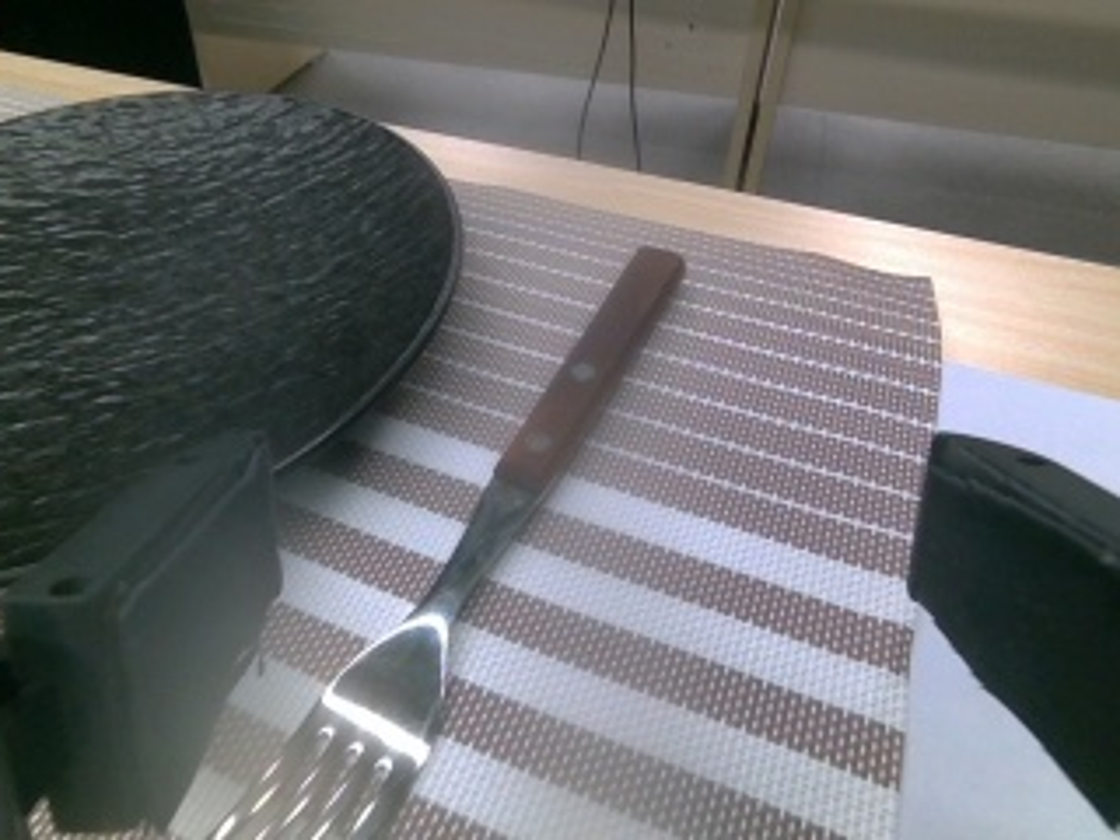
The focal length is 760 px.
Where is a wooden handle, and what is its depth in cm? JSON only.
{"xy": [544, 446], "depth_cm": 17.8}
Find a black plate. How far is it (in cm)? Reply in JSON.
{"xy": [145, 271], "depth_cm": 22.4}
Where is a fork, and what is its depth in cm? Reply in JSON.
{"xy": [330, 792], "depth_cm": 13.3}
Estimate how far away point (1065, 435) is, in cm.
18.9
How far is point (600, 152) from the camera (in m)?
1.339
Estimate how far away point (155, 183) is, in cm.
25.3
